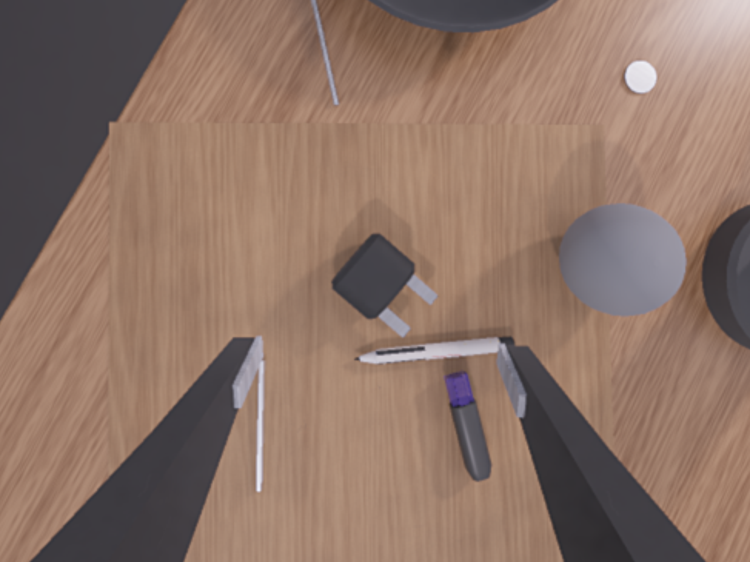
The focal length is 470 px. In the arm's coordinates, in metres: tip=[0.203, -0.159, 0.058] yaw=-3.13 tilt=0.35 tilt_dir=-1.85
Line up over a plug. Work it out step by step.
Plug: at (379, 281)
Where the gripper would land: (357, 295)
Error right in the picture ≈ 0.011 m
Error up in the picture ≈ 0.008 m
Picture right, in the arm's axes = (cos(yaw), sin(yaw)) = (cos(-3.13), sin(-3.13)) = (-1.000, -0.012)
Picture up, in the arm's axes = (-sin(yaw), cos(yaw)) = (0.012, -1.000)
Move = error right · picture right + error up · picture up = 0.011 · (-1.000, -0.012) + 0.008 · (0.012, -1.000) = (-0.011, -0.008) m
Goal = tip + move = (0.203, -0.159) + (-0.011, -0.008) = (0.192, -0.167) m
Distance to move = √((-0.011)² + (-0.008)²) = 0.014 m
Lined up before the move (within 0.02 m)? 0.014 < 0.02, so yes
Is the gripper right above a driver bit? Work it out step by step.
Driver bit: at (261, 427)
Where the gripper would land: (357, 295)
Error right in the picture ≈ -0.047 m
Error up in the picture ≈ -0.071 m
Picture right, in the arm's axes = (cos(yaw), sin(yaw)) = (cos(-3.13), sin(-3.13)) = (-1.000, -0.012)
Picture up, in the arm's axes = (-sin(yaw), cos(yaw)) = (0.012, -1.000)
Move = error right · picture right + error up · picture up = -0.047 · (-1.000, -0.012) + (-0.071) · (0.012, -1.000) = (0.046, 0.072) m
Goal = tip + move = (0.203, -0.159) + (0.046, 0.072) = (0.249, -0.087) m
Distance to move = √(0.046² + 0.072²) = 0.085 m
Lined up (within 0.02 m)? 0.085 ≥ 0.02, so no
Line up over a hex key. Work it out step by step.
Hex key: at (316, 16)
Where the gripper would land: (357, 295)
Error right in the picture ≈ -0.025 m
Error up in the picture ≈ 0.148 m
Picture right, in the arm's axes = (cos(yaw), sin(yaw)) = (cos(-3.13), sin(-3.13)) = (-1.000, -0.012)
Picture up, in the arm's axes = (-sin(yaw), cos(yaw)) = (0.012, -1.000)
Move = error right · picture right + error up · picture up = -0.025 · (-1.000, -0.012) + 0.148 · (0.012, -1.000) = (0.027, -0.148) m
Goal = tip + move = (0.203, -0.159) + (0.027, -0.148) = (0.230, -0.307) m
Distance to move = √(0.027² + (-0.148)²) = 0.150 m
Lined up before the move (within 0.02 m)? 0.150 ≥ 0.02, so no
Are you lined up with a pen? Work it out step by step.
Pen: at (436, 350)
Where the gripper would land: (357, 295)
Error right in the picture ≈ 0.045 m
Error up in the picture ≈ -0.031 m
Picture right, in the arm's axes = (cos(yaw), sin(yaw)) = (cos(-3.13), sin(-3.13)) = (-1.000, -0.012)
Picture up, in the arm's axes = (-sin(yaw), cos(yaw)) = (0.012, -1.000)
Move = error right · picture right + error up · picture up = 0.045 · (-1.000, -0.012) + (-0.031) · (0.012, -1.000) = (-0.045, 0.030) m
Goal = tip + move = (0.203, -0.159) + (-0.045, 0.030) = (0.158, -0.129) m
Distance to move = √((-0.045)² + 0.030²) = 0.054 m
Lined up (within 0.02 m)? 0.054 ≥ 0.02, so no
